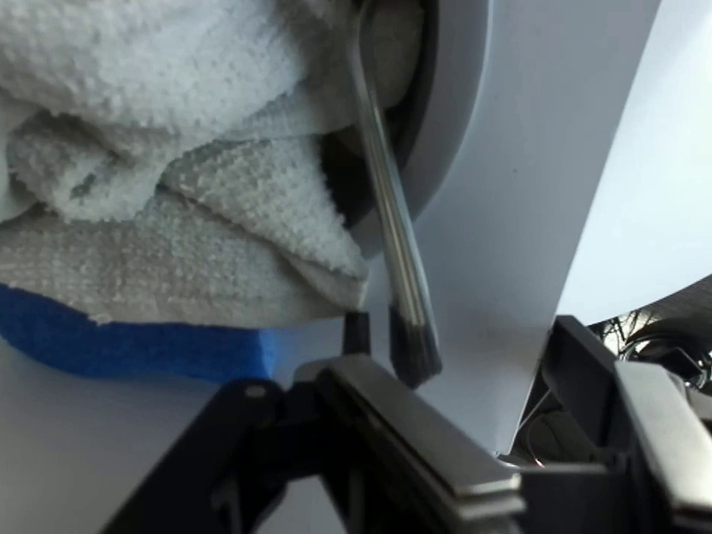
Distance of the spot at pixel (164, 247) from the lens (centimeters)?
15.3 centimeters.
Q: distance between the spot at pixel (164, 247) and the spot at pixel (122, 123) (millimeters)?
44 millimeters.
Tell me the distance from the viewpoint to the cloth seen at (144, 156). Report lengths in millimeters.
135 millimeters.
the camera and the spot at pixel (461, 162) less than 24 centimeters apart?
Yes.
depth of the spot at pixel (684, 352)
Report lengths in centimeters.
150.5 centimeters.
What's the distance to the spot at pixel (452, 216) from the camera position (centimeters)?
14.8 centimeters.
